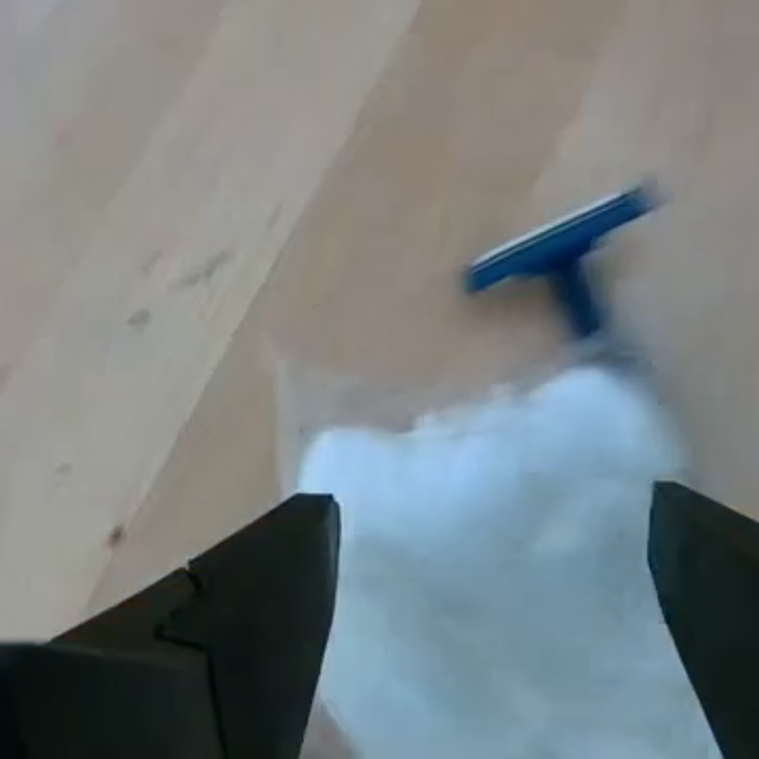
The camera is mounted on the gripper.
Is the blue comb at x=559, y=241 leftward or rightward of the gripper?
Right.
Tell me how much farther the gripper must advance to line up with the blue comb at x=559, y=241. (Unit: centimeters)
~4.6 cm.
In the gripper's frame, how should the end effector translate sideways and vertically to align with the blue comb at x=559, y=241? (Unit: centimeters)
1.7 cm right and 3.5 cm up.
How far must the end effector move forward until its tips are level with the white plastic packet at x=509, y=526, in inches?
~0.5 in.
